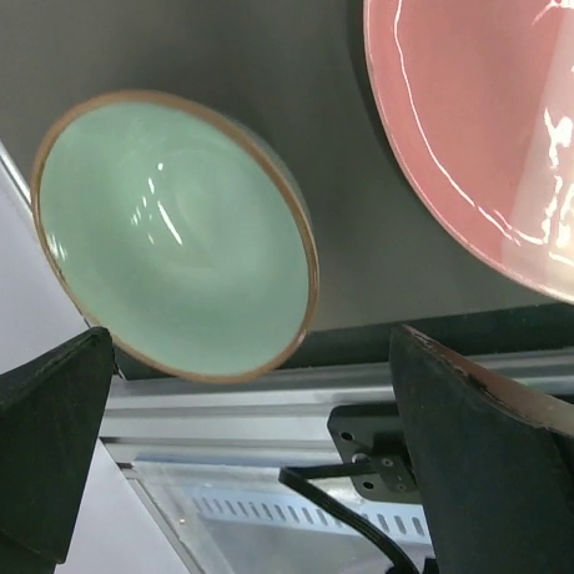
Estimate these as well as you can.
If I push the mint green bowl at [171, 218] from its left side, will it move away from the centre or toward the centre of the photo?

toward the centre

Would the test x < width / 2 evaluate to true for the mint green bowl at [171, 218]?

yes

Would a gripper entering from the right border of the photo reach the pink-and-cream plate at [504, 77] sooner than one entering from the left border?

yes

